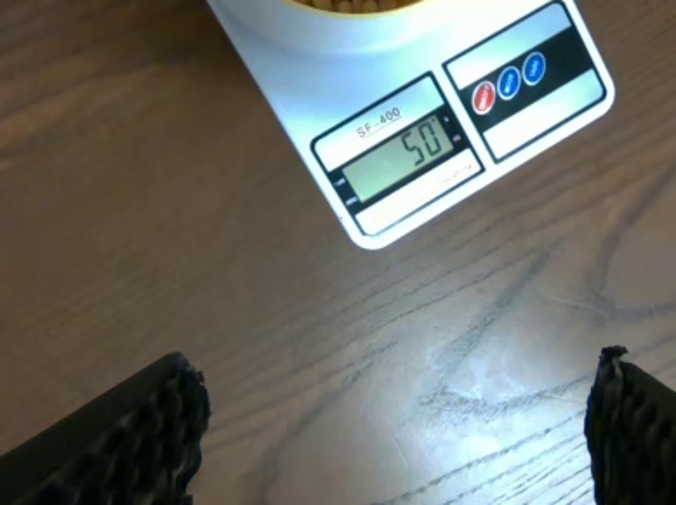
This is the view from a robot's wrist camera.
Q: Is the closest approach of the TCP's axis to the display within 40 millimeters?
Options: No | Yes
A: Yes
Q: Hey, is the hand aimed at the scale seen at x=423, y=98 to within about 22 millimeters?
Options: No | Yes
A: Yes
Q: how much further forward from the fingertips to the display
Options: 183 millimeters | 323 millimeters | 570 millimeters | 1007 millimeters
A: 183 millimeters
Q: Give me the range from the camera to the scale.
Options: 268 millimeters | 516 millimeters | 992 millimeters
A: 268 millimeters
